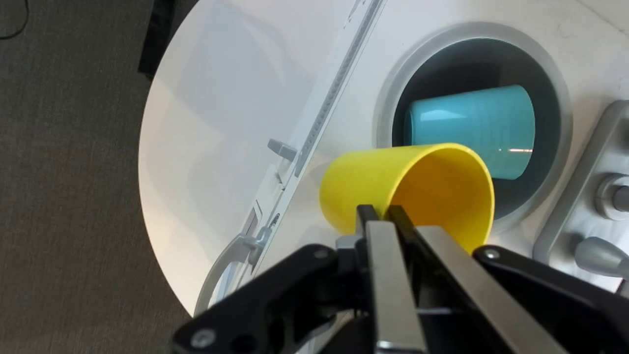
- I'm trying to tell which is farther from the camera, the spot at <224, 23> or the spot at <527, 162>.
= spot at <224, 23>
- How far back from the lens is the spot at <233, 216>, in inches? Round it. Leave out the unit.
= 27
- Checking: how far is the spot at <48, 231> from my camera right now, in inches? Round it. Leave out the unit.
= 51
